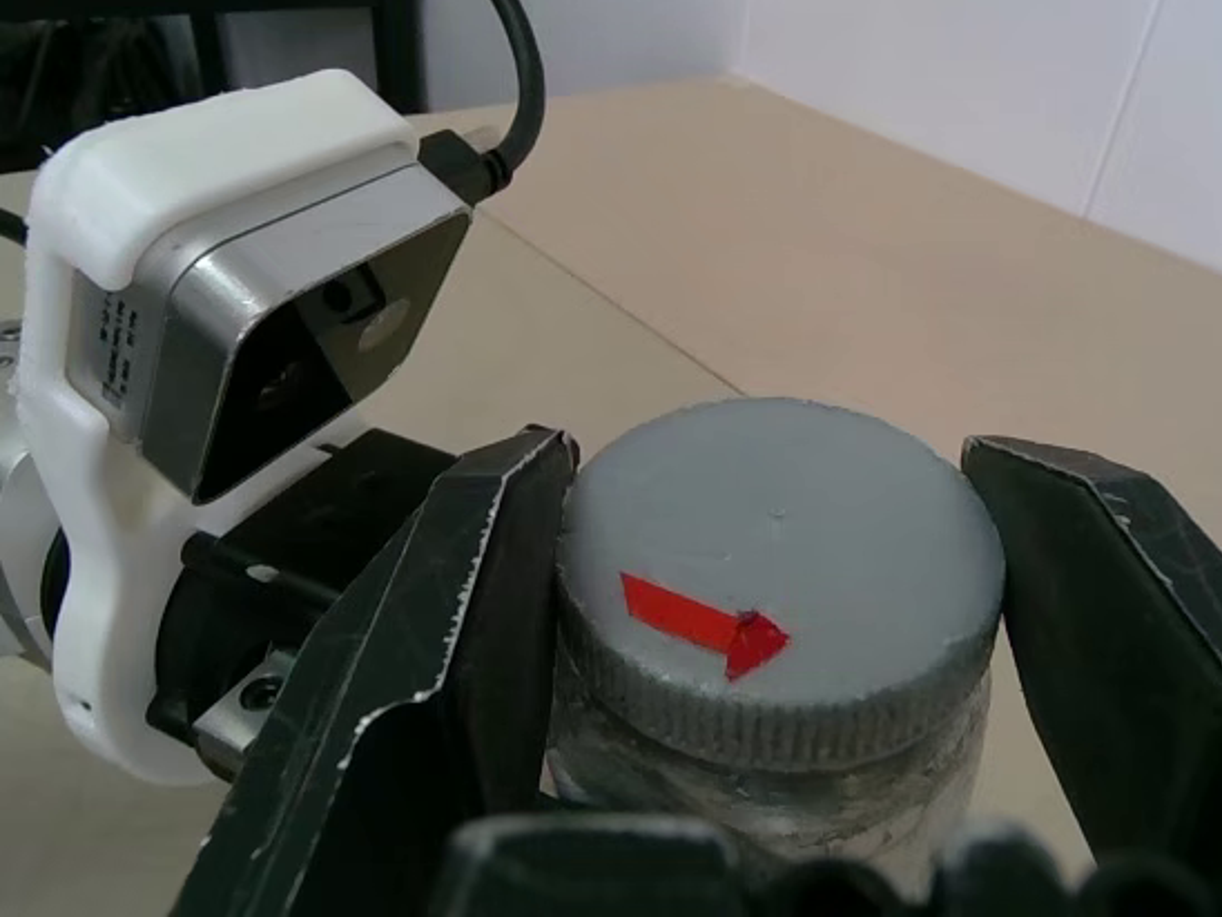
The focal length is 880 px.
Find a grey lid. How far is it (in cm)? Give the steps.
Location: (799, 514)
Edges: (560, 568), (1000, 600)
Size in pixels = √((1000 − 560)² + (600 − 568)²) = 441 px
Physical size ≈ 4.3 cm
Distance from the camera = focal length × physical size ÷ size in pixels = 880 × 4.3 ÷ 441 = 8.6 cm
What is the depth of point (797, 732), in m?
0.074
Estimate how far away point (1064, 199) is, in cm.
68.1
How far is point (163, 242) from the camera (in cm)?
9.7
